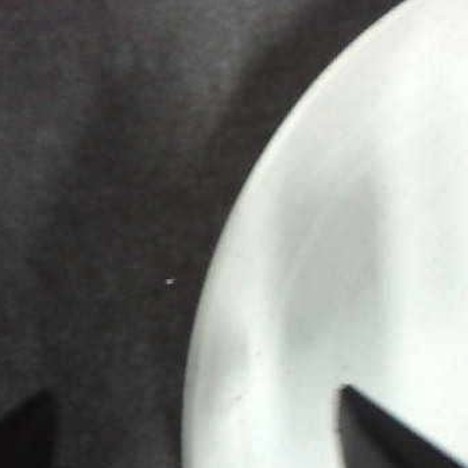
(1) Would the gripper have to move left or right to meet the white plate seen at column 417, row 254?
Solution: right
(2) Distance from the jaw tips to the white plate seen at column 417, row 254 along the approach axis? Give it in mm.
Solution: 35 mm
